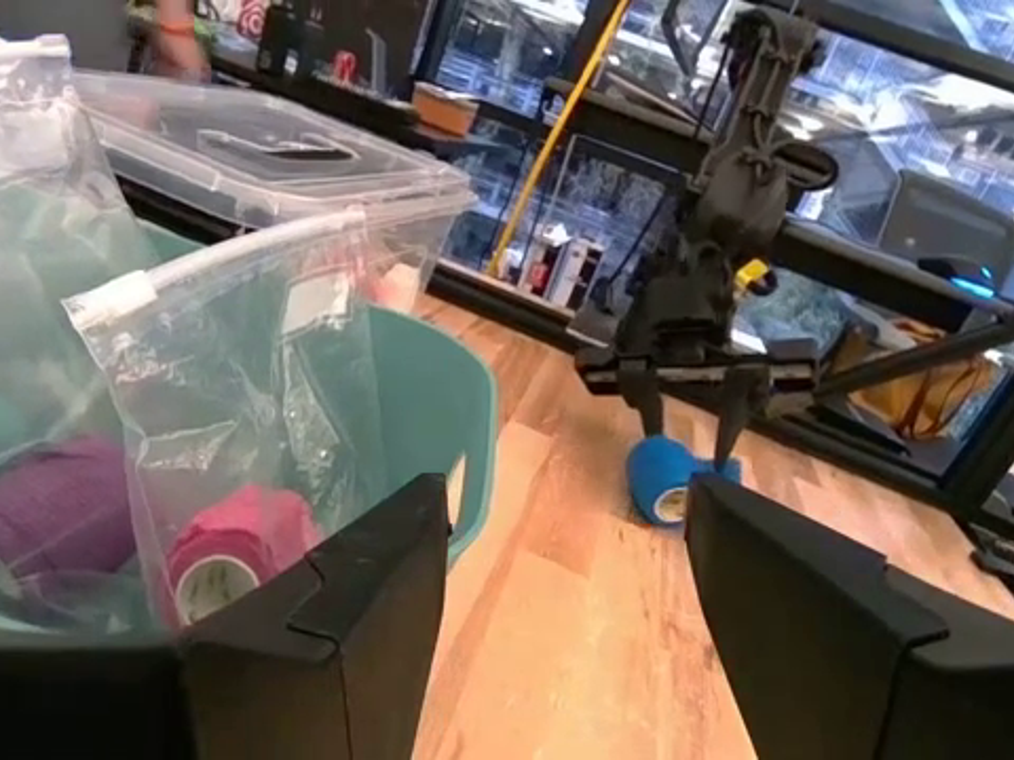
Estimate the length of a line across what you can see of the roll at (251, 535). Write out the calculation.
True size ≈ 5.6 cm
Edges: (168, 585), (306, 504)
Size in the image = √((306 - 168)² + (585 - 504)²) = 160 px
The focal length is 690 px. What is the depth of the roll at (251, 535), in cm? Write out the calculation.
Distance from the camera = focal length × true size / size in the image = 690 × 5.6 / 160 = 24.1 cm
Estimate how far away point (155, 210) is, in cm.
33.5
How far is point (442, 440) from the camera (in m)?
0.297
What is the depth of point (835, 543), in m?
0.077
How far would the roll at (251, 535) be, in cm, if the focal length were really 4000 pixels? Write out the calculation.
Distance from the camera = focal length × true size / size in the image = 4000 × 5.6 / 160 = 140.0 cm
